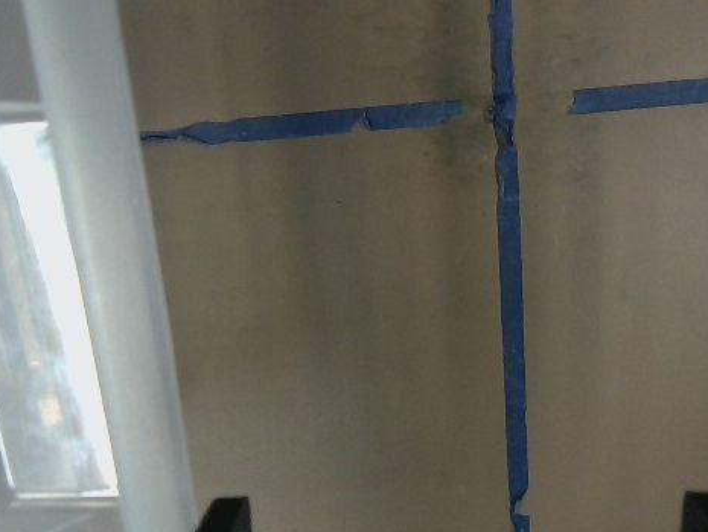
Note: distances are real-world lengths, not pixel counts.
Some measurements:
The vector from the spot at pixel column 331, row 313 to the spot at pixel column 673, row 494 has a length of 20 centimetres.
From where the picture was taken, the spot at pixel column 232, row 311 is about 33 centimetres away.
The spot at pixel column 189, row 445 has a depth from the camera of 36 centimetres.
